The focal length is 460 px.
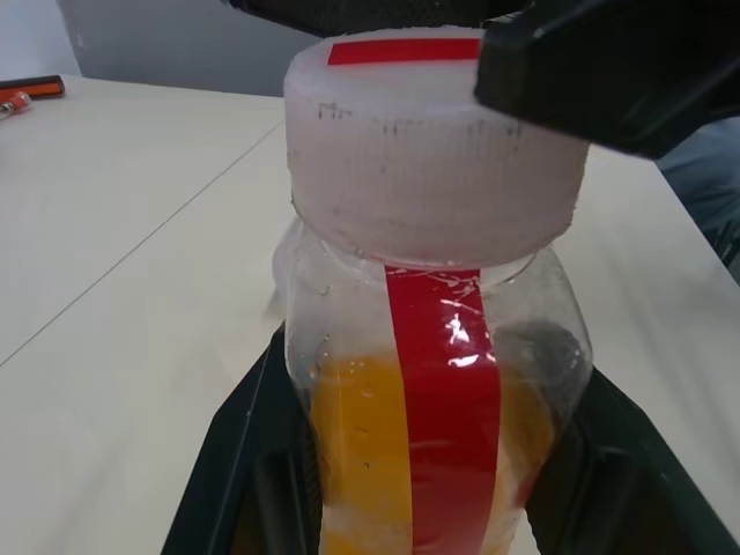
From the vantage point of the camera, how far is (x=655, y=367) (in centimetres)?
24.5

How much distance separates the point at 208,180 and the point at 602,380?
1.262 feet

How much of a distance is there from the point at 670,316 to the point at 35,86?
686mm

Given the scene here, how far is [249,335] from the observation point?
9.87 inches

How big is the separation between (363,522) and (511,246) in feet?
0.150

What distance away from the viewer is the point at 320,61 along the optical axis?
60mm

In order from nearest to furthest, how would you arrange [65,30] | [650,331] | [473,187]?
[473,187] < [650,331] < [65,30]

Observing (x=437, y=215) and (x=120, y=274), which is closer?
(x=437, y=215)

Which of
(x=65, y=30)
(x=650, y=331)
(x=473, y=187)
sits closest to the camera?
(x=473, y=187)

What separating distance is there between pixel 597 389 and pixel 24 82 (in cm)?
69.0

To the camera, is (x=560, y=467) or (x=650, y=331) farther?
(x=650, y=331)

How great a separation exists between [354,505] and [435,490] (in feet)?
0.042

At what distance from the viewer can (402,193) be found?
53mm

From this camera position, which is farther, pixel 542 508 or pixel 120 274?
pixel 120 274

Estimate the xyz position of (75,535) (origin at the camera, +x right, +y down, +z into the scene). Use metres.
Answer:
(-0.109, 0.095, 0.167)

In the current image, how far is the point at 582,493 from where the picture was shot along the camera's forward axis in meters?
0.061

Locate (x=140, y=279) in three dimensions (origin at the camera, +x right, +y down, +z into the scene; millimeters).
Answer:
(-144, -1, 286)

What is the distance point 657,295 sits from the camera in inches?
11.48

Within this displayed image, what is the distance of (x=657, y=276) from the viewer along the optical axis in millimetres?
307

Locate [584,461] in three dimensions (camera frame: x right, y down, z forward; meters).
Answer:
(0.029, 0.024, 0.061)

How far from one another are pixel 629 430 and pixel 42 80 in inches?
27.22

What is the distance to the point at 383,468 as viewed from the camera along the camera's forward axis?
0.061 metres

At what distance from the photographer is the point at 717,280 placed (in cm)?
30.6
